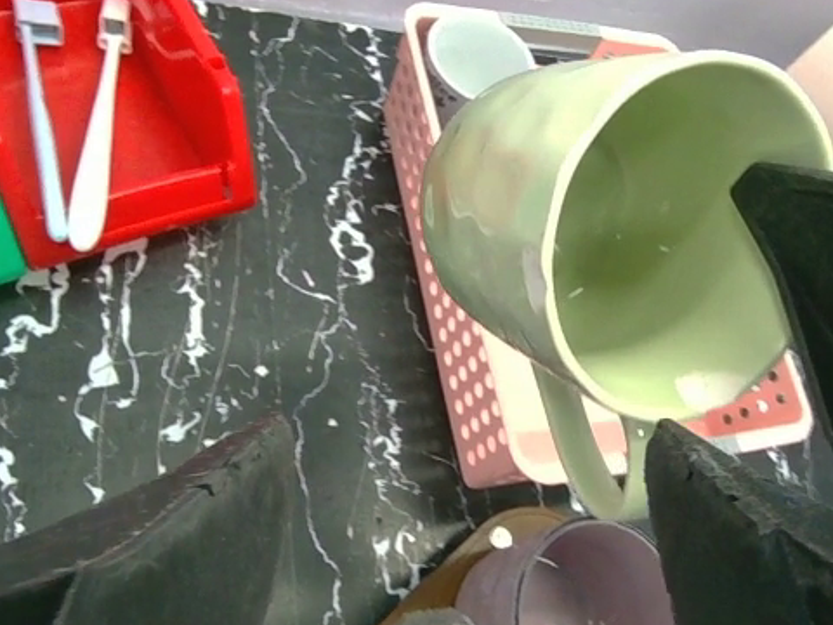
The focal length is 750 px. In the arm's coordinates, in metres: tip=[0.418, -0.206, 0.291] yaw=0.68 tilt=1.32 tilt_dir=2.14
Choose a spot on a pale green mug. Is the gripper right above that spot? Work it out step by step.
Pale green mug: pixel (592, 250)
Spot straight below the gripper: (262, 584)
Gap right in the image ≈ 0.059 m
Gap up in the image ≈ 0.079 m
Image right, in the arm's axes = (cos(yaw), sin(yaw)) = (cos(0.68), sin(0.68)) = (0.778, 0.629)
Image up, in the arm's axes = (-sin(yaw), cos(yaw)) = (-0.629, 0.778)
Move = gap right × image right + gap up × image up = 0.059 × (0.778, 0.629) + 0.079 × (-0.629, 0.778) = (-0.004, 0.099) m
Target = tip + move = (0.418, -0.206) + (-0.004, 0.099) = (0.414, -0.107) m
Length of the move = √((-0.004)² + 0.099²) = 0.099 m
Lined up (within 0.02 m)? 0.099 ≥ 0.02, so no
